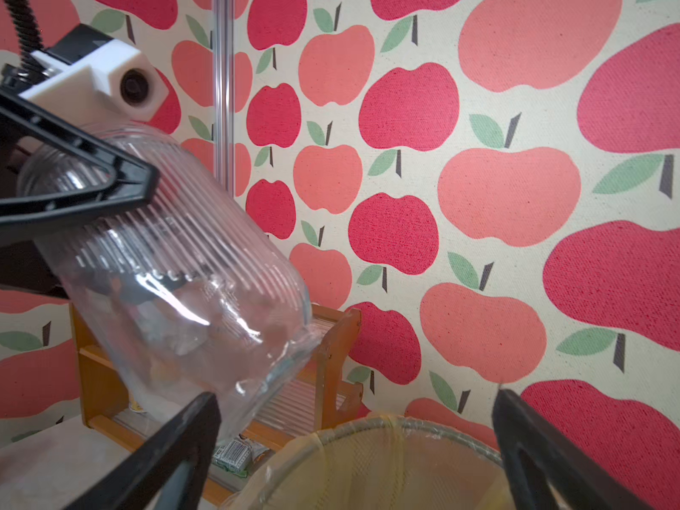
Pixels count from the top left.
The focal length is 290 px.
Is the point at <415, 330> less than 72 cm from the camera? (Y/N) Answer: Y
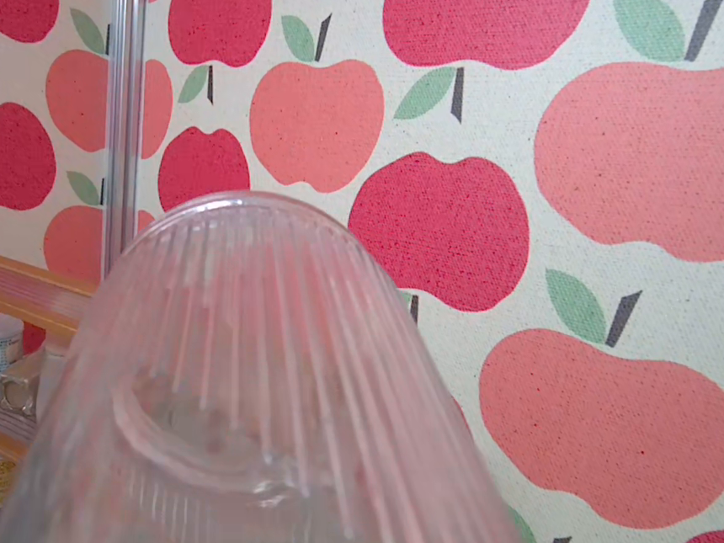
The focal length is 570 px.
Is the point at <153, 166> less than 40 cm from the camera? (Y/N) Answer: N
